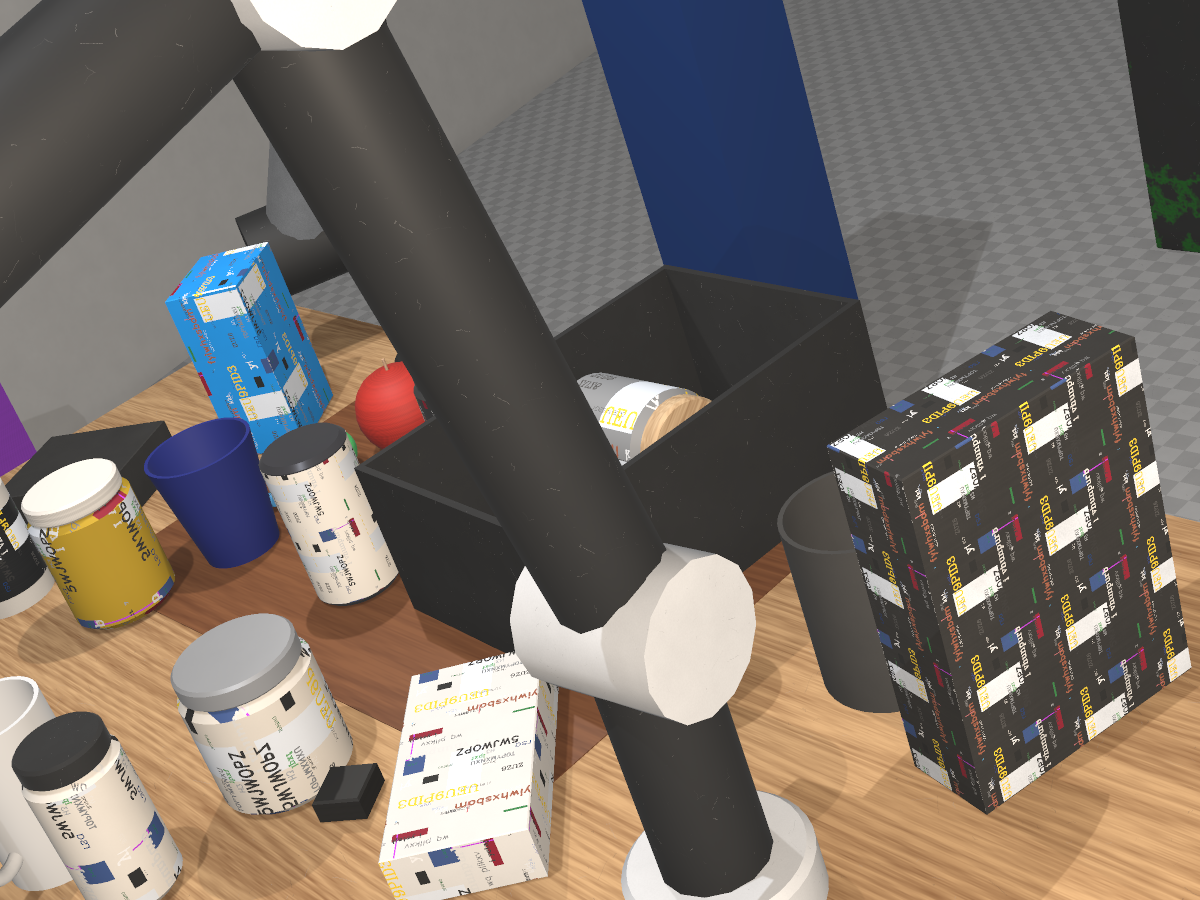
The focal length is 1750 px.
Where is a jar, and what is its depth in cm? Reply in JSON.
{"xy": [98, 544], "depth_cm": 131.0}
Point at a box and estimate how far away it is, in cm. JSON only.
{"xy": [250, 343], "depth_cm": 148.4}
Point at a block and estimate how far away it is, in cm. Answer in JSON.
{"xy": [348, 792], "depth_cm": 105.1}
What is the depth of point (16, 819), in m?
1.061
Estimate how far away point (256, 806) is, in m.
1.075
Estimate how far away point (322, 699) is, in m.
1.079
